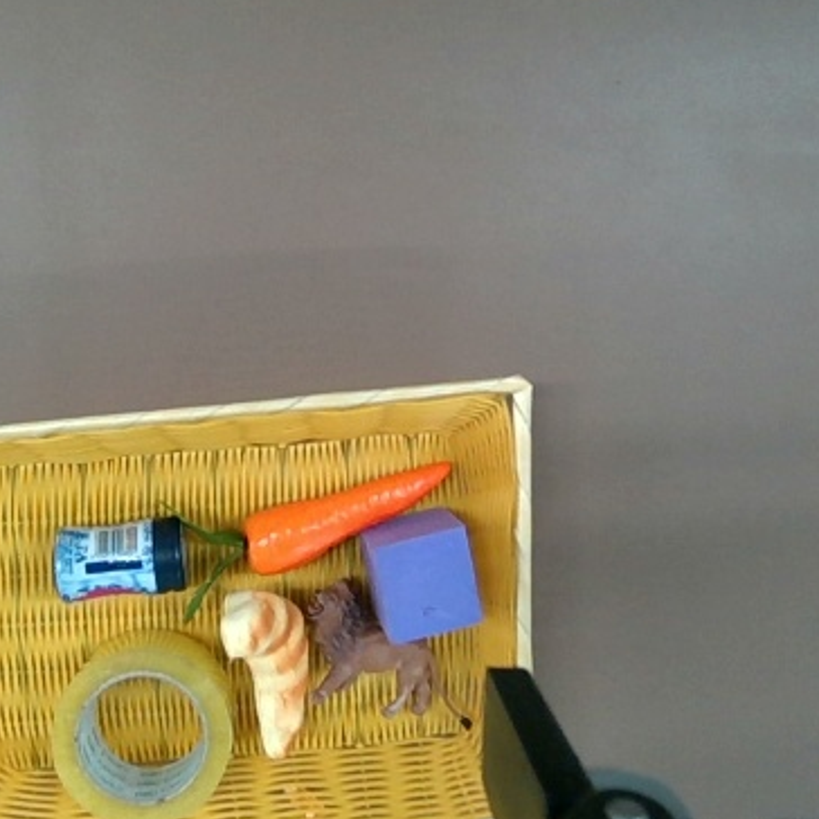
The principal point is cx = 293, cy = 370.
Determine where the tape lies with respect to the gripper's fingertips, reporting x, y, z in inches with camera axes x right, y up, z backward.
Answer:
(-3.6, -8.1, -14.9)
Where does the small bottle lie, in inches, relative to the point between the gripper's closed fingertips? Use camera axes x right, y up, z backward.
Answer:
(-3.7, -2.2, -14.4)
